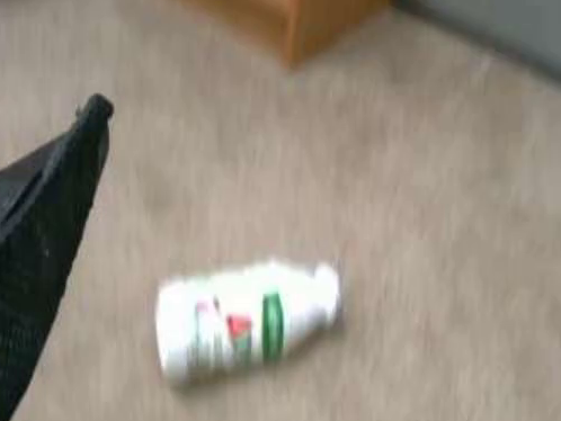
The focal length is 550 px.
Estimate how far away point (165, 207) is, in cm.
50.0
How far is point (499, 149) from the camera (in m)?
0.665
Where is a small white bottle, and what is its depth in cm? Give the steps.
Pixel: (232, 319)
Edge pixels: (156, 336), (339, 297)
Apparent size = sqrt((339 - 156)**2 + (336 - 297)**2) = 187 px
True size ~ 13.5 cm
Depth = focal length * true size / apparent size = 550 * 13.5 / 187 = 39.7 cm
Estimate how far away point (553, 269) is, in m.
0.523
